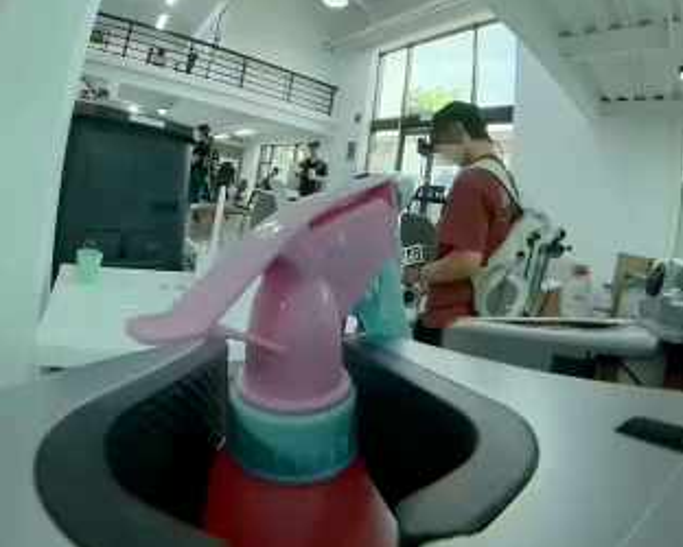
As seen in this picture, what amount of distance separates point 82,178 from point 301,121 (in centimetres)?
664.5

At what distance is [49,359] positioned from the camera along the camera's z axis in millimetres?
517

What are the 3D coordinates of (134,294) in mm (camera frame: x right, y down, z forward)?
(-584, 85, 853)

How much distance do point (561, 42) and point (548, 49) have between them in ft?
0.94

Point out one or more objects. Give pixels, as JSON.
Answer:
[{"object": "bottle", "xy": [296, 517]}]

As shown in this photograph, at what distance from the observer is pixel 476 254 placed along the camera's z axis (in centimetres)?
108.7

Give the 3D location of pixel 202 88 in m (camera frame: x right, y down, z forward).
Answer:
(-2.586, -3.435, 5.177)

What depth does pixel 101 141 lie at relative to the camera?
84.9cm

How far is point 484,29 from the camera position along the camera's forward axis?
4640 millimetres

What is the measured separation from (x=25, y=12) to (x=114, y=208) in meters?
0.69

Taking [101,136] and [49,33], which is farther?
[101,136]

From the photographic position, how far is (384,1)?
5.19 metres

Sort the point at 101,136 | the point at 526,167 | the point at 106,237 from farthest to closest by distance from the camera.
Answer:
1. the point at 526,167
2. the point at 106,237
3. the point at 101,136

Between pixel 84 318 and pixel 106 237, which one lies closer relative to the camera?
pixel 84 318

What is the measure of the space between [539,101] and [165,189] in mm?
5147

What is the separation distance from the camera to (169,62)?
4791 millimetres

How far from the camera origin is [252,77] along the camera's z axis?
18.712ft

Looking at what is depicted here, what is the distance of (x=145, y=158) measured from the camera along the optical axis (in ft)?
3.25
